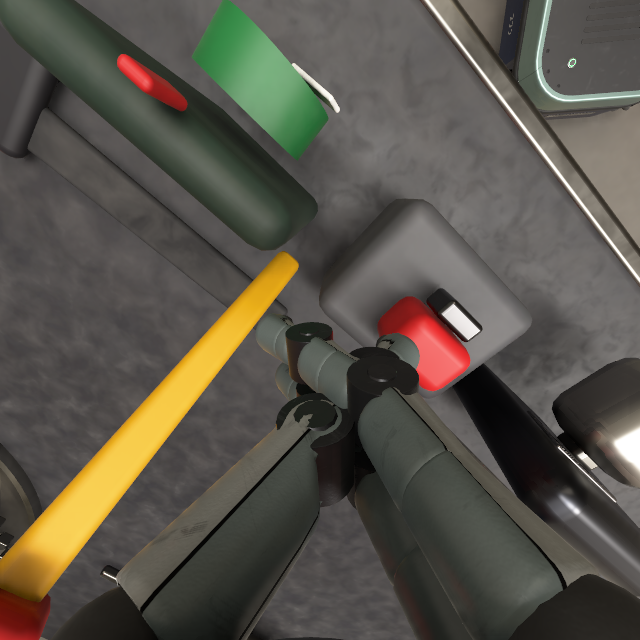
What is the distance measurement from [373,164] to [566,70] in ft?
2.694

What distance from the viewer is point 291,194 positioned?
229mm

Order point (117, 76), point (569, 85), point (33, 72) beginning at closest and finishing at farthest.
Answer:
point (117, 76), point (33, 72), point (569, 85)

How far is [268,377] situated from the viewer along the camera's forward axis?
1.624 ft

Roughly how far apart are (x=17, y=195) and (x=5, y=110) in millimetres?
110

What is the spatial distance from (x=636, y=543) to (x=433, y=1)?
0.565 meters

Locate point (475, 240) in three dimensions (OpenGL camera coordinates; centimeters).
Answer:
(20.6, 10.5, -39.0)

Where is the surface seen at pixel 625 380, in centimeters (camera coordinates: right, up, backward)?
(32.8, -6.5, -31.6)

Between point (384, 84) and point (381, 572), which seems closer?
point (384, 84)

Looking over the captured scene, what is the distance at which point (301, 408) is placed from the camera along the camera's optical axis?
76mm

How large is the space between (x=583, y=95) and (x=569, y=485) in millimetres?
1013

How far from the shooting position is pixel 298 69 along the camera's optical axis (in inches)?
8.31

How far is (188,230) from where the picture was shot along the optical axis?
395mm

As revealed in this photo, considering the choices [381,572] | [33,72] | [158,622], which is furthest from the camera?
[381,572]

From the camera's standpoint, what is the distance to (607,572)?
28.6 cm

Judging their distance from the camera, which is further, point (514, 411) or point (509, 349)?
point (509, 349)

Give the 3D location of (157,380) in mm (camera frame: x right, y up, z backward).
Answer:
(-283, -105, -512)

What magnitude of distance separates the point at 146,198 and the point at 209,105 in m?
0.172

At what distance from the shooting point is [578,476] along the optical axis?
269 millimetres

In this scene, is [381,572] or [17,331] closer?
[17,331]

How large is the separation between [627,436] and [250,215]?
1.329 feet

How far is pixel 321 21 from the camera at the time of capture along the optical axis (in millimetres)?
313

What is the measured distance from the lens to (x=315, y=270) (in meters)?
0.419
